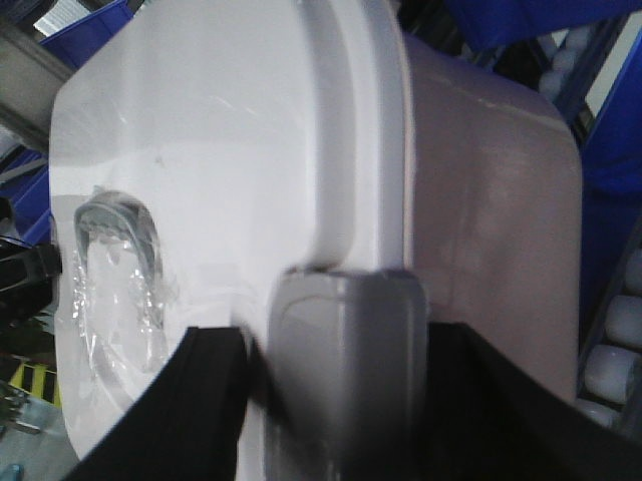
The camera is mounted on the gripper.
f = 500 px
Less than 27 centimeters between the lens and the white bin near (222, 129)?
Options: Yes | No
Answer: Yes
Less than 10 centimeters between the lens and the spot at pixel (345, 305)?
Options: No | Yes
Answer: Yes
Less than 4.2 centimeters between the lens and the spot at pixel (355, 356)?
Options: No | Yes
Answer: No
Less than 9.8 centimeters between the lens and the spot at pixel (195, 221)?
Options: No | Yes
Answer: No
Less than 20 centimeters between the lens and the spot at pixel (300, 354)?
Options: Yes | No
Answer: Yes
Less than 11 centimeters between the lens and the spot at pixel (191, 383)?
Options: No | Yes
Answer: Yes
